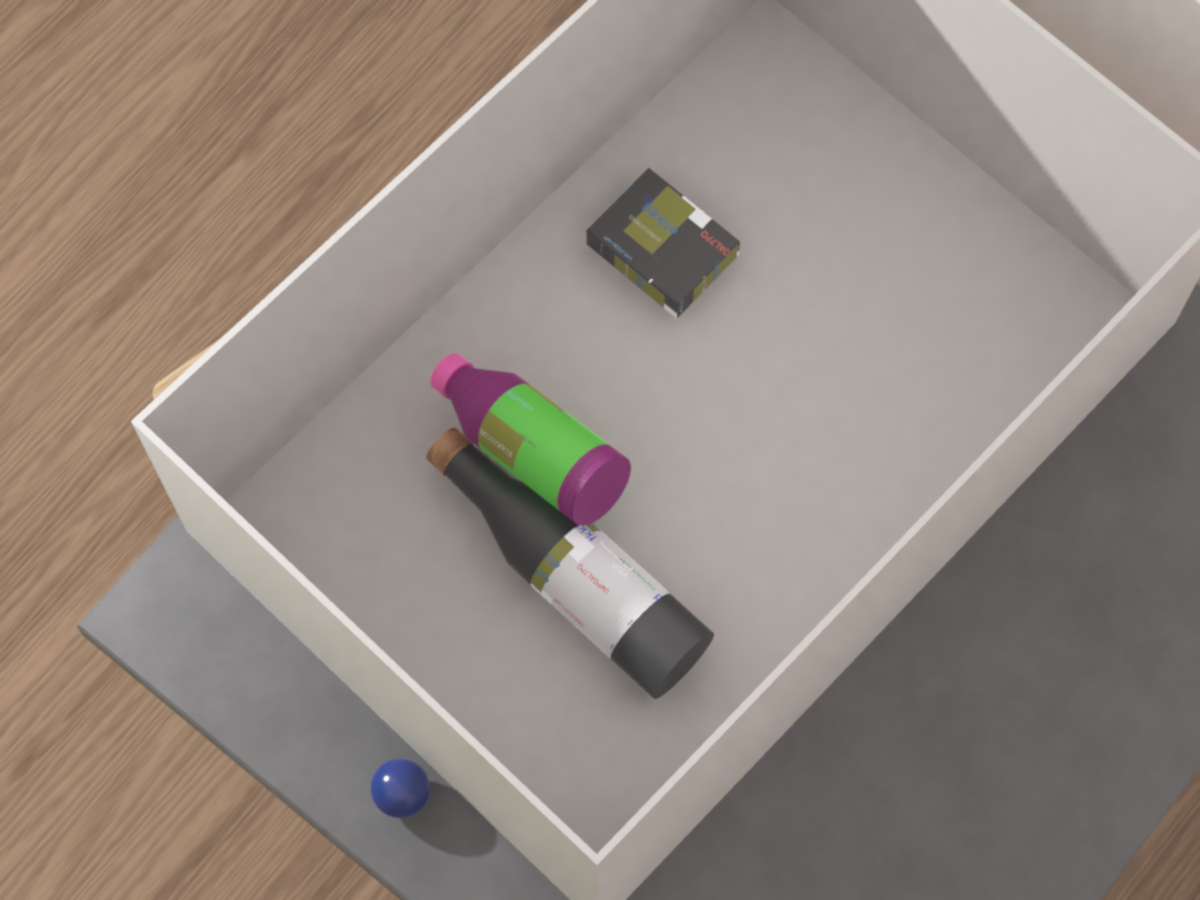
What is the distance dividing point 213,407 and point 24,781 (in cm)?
89.0

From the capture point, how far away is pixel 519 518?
1732mm

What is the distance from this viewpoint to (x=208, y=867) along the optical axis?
2397 millimetres

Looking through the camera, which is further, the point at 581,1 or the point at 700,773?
the point at 581,1

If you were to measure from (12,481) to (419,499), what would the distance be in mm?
863

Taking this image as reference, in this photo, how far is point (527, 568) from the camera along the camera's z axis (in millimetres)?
1732

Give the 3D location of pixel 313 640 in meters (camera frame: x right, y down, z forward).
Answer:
(-0.192, 0.127, 1.709)

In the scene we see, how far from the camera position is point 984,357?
6.004 feet

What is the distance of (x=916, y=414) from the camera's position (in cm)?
181.5

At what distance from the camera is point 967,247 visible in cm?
185.9

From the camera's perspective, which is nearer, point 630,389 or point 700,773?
point 700,773

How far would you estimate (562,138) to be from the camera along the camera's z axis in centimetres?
181.3

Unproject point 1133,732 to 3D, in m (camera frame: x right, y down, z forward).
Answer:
(0.363, 0.192, 1.739)

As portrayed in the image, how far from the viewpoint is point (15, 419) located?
255.1 cm

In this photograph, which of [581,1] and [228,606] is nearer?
[228,606]

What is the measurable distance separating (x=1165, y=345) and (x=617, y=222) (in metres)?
0.403

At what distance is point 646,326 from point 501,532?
0.665 feet

